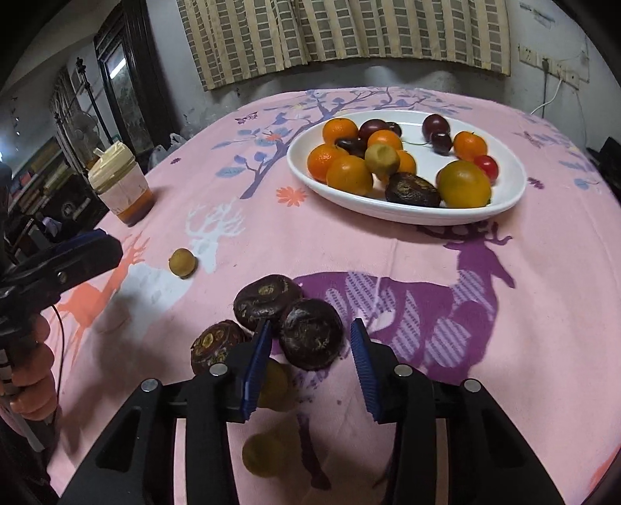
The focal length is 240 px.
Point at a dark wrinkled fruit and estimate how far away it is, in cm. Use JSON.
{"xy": [311, 335], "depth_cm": 11.3}
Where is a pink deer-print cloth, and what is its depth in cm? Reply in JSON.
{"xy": [512, 302], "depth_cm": 11.4}
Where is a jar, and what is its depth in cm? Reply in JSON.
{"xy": [115, 178], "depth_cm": 23.0}
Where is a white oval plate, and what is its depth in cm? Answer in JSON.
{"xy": [509, 186], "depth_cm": 15.5}
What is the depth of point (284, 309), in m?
0.127
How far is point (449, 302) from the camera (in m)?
0.129
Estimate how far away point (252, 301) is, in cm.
13.6
